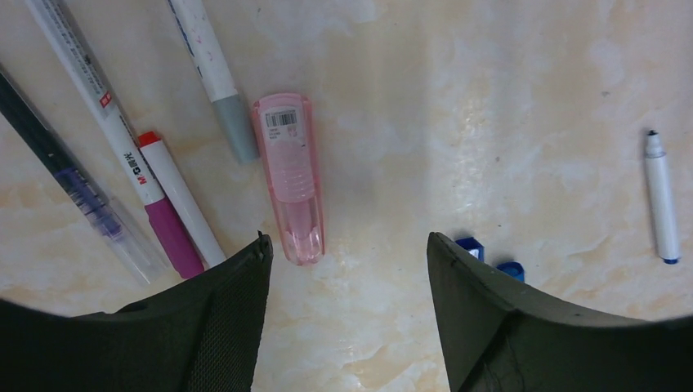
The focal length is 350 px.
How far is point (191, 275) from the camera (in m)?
0.176
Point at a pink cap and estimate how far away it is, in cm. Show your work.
Location: (289, 175)
Opposite edges: (279, 93), (307, 264)
Size in the image = sqrt((307 - 279)^2 + (264 - 93)^2) = 173 px
Real size: about 8.4 cm
Depth = focal length * real size / size in the image = 350 * 8.4 / 173 = 17.0 cm
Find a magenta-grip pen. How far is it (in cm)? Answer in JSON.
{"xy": [168, 205], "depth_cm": 16.7}
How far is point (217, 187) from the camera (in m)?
0.174
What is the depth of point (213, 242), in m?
0.175
